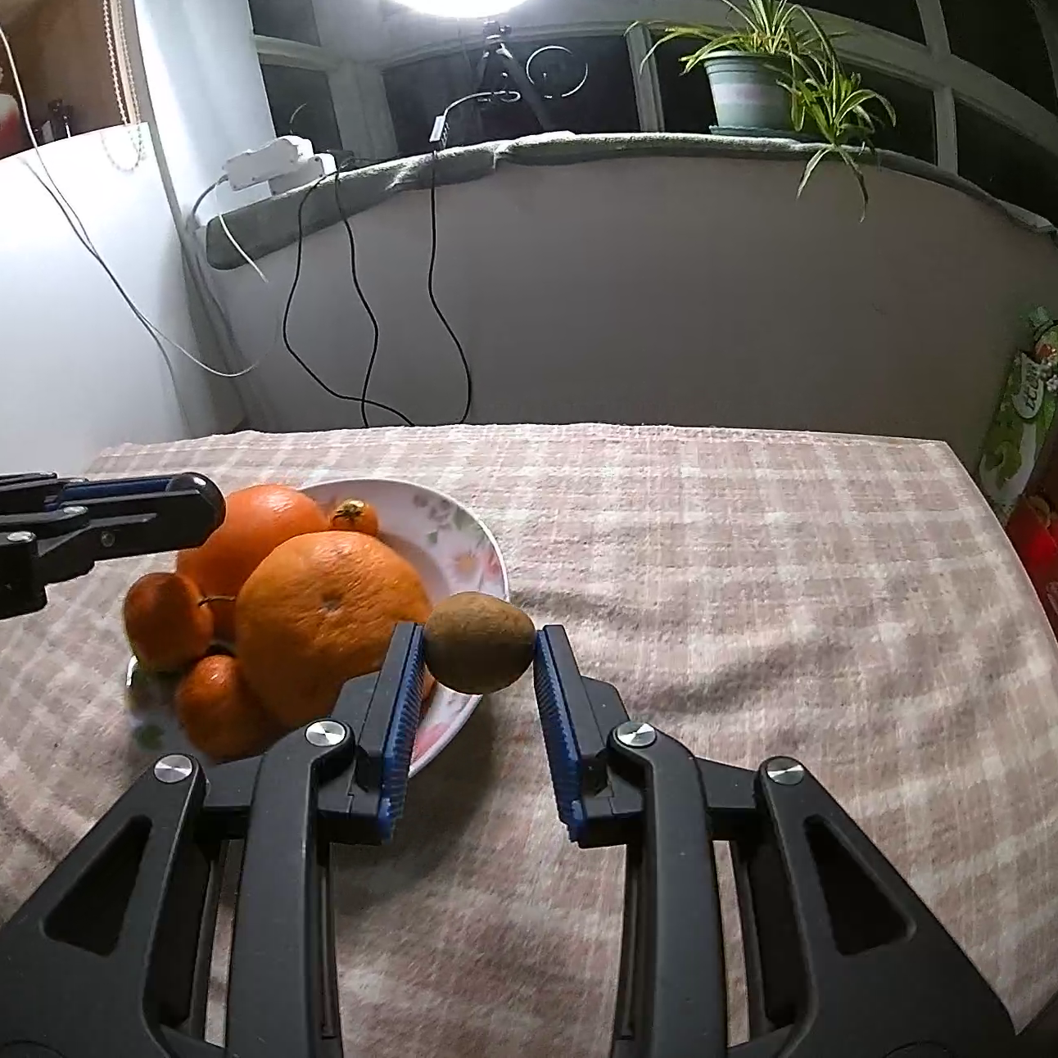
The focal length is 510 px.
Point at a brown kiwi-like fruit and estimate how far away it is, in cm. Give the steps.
Position in the image: (477, 638)
Edges: (425, 643), (534, 643)
Apparent size = 534 - 425 = 109 px
Real size ≈ 2.5 cm
Depth = focal length · real size / apparent size = 510 · 2.5 / 109 = 11.7 cm
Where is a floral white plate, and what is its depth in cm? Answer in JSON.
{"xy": [454, 553], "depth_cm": 21.7}
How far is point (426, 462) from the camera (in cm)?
32.1
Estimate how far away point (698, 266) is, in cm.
46.1
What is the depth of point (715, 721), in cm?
15.8
